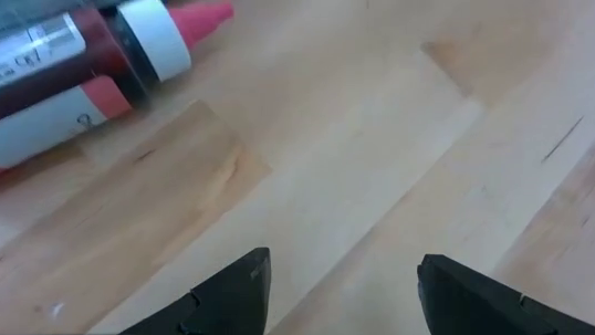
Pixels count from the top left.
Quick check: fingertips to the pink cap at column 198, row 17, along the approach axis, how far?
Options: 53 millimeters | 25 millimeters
53 millimeters
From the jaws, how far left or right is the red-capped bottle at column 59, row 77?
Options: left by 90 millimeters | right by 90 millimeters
left by 90 millimeters
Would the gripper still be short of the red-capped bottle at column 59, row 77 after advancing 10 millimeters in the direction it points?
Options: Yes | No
Yes
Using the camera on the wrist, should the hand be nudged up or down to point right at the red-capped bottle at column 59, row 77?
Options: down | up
up
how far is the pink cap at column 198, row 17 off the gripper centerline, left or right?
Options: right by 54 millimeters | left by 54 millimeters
left by 54 millimeters
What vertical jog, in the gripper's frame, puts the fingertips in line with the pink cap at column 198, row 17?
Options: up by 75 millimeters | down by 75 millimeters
up by 75 millimeters
